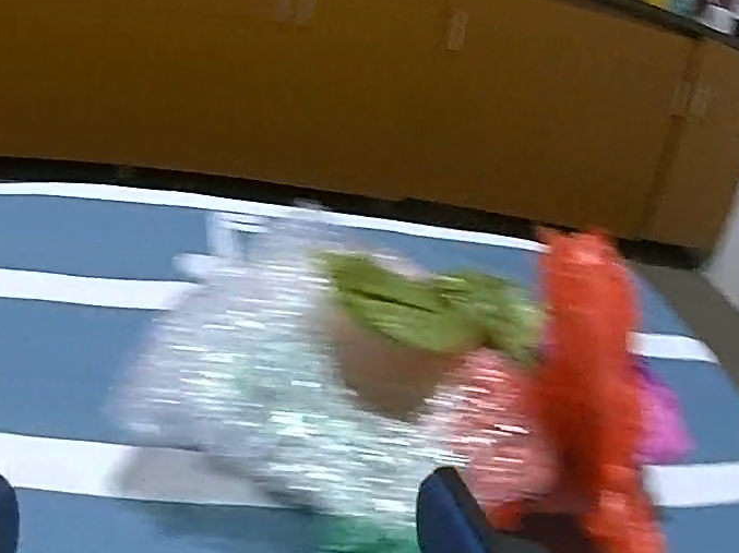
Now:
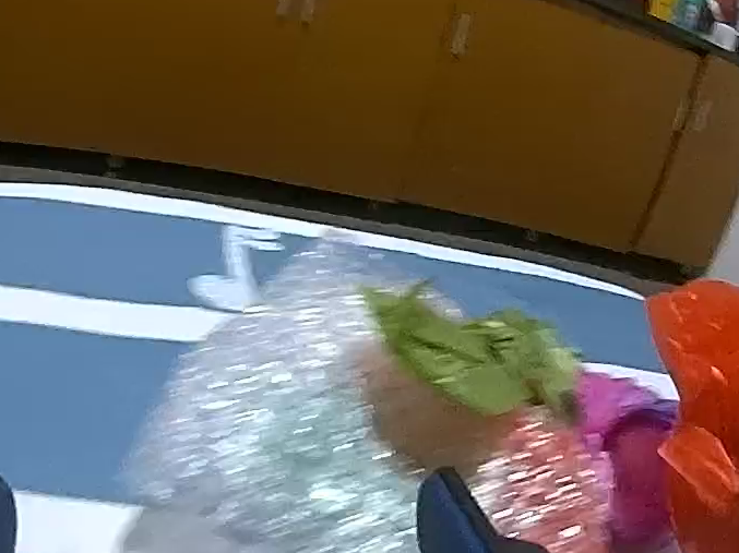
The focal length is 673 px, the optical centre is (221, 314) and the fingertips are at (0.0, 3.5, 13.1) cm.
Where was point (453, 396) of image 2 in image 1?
[397, 338]
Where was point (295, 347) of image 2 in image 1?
[260, 299]
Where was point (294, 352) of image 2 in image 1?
[259, 303]
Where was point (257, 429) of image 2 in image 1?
[227, 367]
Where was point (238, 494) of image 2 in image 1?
[204, 418]
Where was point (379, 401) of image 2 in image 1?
[338, 345]
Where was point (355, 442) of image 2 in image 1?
[316, 379]
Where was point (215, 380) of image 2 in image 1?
[188, 325]
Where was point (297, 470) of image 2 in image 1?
[258, 398]
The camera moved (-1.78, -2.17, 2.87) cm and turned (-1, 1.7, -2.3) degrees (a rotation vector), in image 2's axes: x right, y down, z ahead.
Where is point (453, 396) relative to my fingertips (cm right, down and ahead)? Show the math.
Same point in image 1: (397, 338)
Lens distortion: too large to triangulate
Depth ≈ 20.0 cm
Right of the camera ≈ 7.2 cm
Down from the camera ≈ 2.6 cm
From the fingertips = (right, down, depth) - fingertips = (7.2, 2.6, 20.0) - (0.0, 3.5, 13.1) = (7.2, -0.9, 6.9) cm
Would closing now pinch that exact spot? no
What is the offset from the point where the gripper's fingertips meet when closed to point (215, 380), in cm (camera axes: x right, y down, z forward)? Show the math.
Same point in image 1: (188, 325)
Lens distortion: small
Without the rotation = (188, 325) rotated by (1, -1.7, 2.3) degrees = (168, 312)
Disparity in y = 312 - 380 = -68 px
Pixels from centre = 312 - 314 = -2 px
Depth = (focal length · move down - pixels from centre · move ahead) / disparity = (673 · (-2.17) - (-2) · 2.87) / (-68) = (-1460.41 - (-5.74)) / (-68) = -1454.67 / (-68) = 21.4 cm
Right of the camera = (x - centre x) · depth / focal length = (215 - 221) · 21.4 / 673 = -0.2 cm
Down from the camera = (y - centre y) · depth / focal length = (380 - 314) · 21.4 / 673 = 2.1 cm
From the fingertips = (right, down, depth) - fingertips = (-0.2, 2.1, 21.4) - (0.0, 3.5, 13.1) = (-0.2, -1.4, 8.3) cm
Would closing now pinch that exact spot? no
